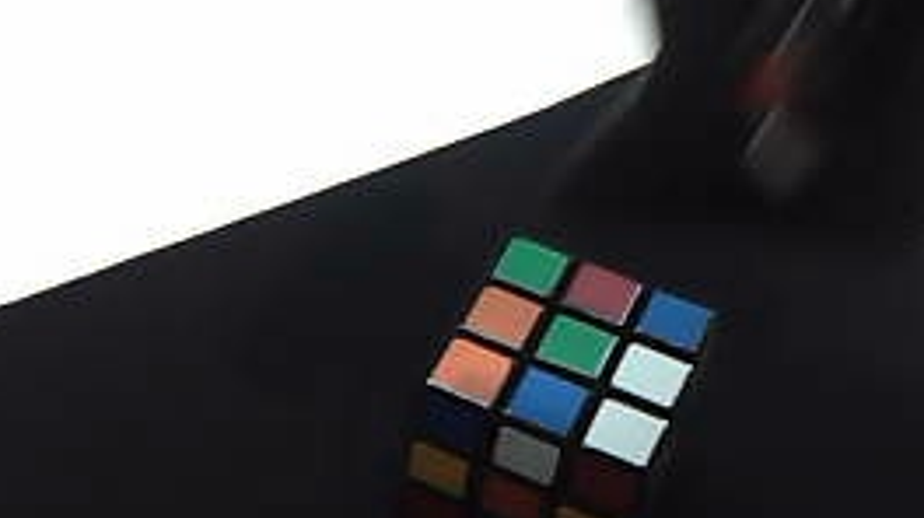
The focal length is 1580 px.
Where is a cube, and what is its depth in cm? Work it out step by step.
Position in the image: (558, 383)
Edges: (428, 382), (659, 463)
Span in the image = sqrt((659 - 428)^2 + (463 - 382)^2) = 245 px
True span ≈ 5.6 cm
Distance from the camera = focal length * true span / span in the image = 1580 * 5.6 / 245 = 36.1 cm
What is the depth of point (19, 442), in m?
0.404
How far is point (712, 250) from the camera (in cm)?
49.1
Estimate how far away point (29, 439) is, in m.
0.406
